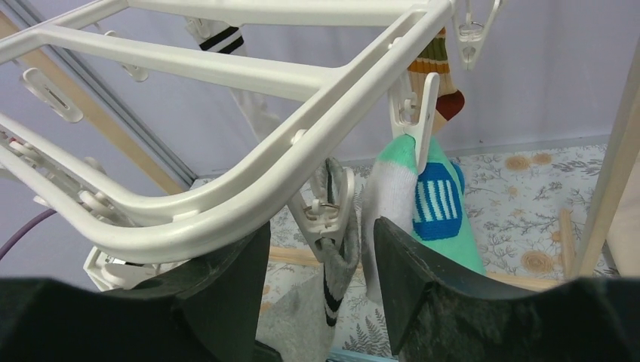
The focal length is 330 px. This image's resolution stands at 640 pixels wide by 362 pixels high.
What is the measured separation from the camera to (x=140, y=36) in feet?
2.177

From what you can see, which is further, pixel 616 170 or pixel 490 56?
pixel 490 56

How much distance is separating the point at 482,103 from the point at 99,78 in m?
0.866

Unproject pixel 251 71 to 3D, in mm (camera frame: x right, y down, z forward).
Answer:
(-35, -56, 160)

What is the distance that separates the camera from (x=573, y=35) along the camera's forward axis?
0.477m

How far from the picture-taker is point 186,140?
895 millimetres

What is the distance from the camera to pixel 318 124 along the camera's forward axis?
120 millimetres

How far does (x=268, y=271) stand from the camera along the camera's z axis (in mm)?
653

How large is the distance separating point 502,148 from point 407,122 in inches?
21.67

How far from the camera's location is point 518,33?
494 mm

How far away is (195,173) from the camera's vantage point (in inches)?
39.70

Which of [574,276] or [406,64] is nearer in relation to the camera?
[406,64]

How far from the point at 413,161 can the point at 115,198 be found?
0.444 feet

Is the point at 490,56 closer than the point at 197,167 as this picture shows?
Yes

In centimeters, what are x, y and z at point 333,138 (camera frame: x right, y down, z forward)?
(0.4, -1.7, 12.1)

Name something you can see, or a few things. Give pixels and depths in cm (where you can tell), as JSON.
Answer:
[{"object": "teal sock", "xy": [438, 204]}, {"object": "clip", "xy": [326, 215], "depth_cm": 15.0}]

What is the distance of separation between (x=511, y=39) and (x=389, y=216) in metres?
0.491

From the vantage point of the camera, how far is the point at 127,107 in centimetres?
84.3
